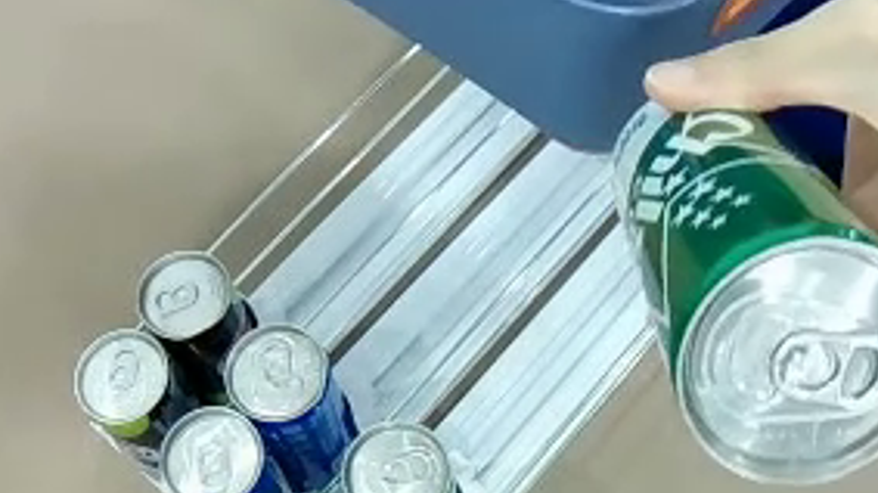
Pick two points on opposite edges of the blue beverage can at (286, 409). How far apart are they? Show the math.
Real size ≈ 4.4 cm
Opposite edges: (258, 429), (333, 378)
Size in pixels = √((333 − 258)² + (429 − 378)²) = 91 px
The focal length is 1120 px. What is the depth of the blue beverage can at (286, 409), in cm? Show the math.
Distance from the camera = focal length × real size ÷ size in pixels = 1120 × 4.4 ÷ 91 = 54.2 cm
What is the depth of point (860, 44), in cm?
30.4
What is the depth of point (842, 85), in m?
0.308
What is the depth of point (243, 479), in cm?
52.0
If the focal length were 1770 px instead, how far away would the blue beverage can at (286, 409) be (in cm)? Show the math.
Distance from the camera = focal length × real size ÷ size in pixels = 1770 × 4.4 ÷ 91 = 85.6 cm
